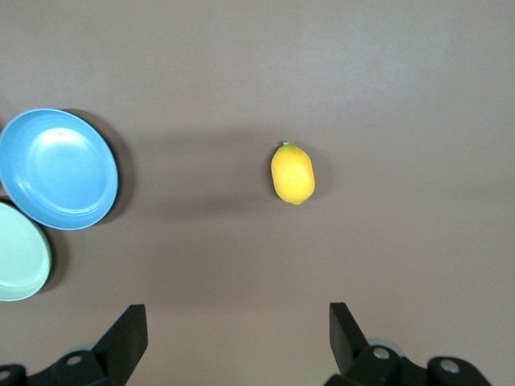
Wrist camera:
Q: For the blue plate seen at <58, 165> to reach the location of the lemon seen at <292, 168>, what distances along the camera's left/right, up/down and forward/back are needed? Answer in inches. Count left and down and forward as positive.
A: -14.8, +0.5, -3.1
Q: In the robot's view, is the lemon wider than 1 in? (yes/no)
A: Yes.
